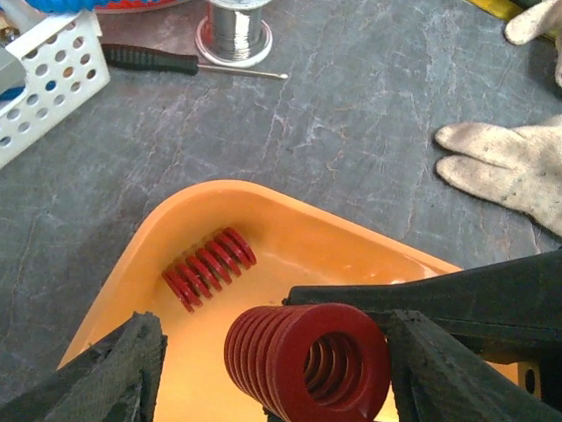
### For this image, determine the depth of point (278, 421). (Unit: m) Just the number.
0.096

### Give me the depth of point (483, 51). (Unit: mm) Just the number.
365

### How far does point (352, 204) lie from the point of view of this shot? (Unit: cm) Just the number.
28.6

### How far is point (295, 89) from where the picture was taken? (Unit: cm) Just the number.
32.2

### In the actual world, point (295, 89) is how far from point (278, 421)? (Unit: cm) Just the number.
27.3

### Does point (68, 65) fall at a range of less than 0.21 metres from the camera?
Nope

